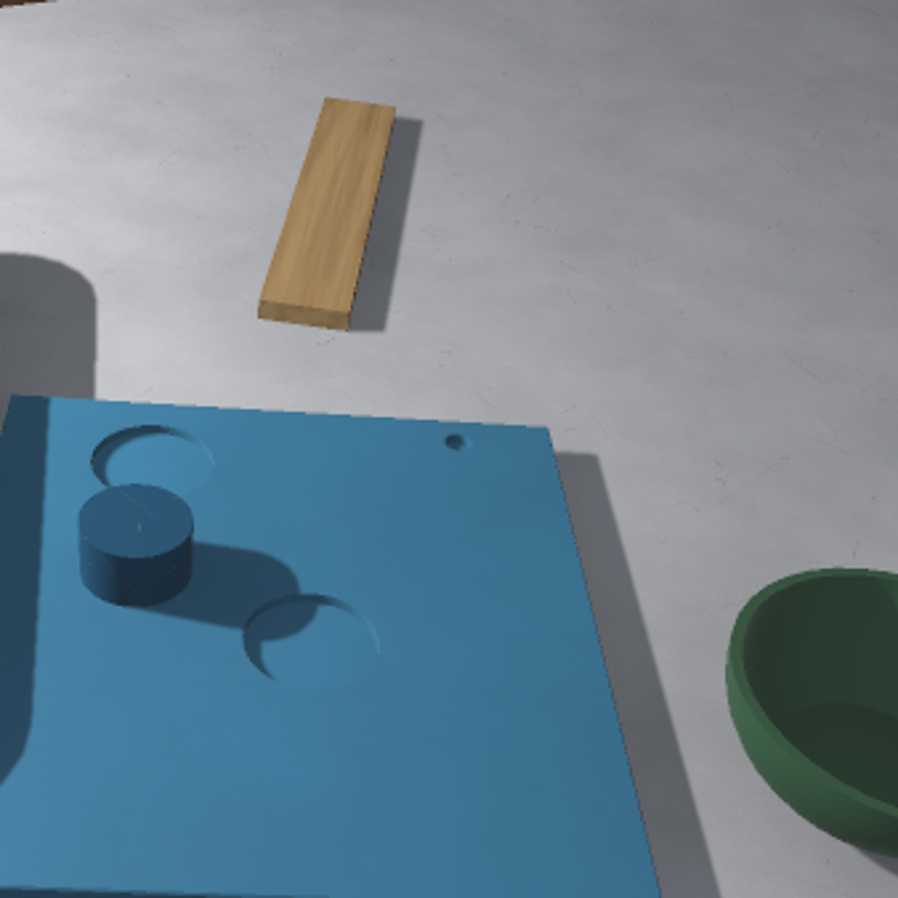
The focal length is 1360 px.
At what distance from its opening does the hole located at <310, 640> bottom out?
~0.003 m.

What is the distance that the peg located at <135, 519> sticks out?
~0.018 m.

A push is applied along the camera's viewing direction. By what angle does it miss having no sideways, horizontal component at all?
~54 deg.

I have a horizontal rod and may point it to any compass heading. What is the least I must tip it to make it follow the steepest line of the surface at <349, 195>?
~0 deg.

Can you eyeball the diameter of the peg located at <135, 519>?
~0.031 m.

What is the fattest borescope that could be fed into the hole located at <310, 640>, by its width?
~0.037 m.

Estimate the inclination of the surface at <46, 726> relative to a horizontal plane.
~0 deg.

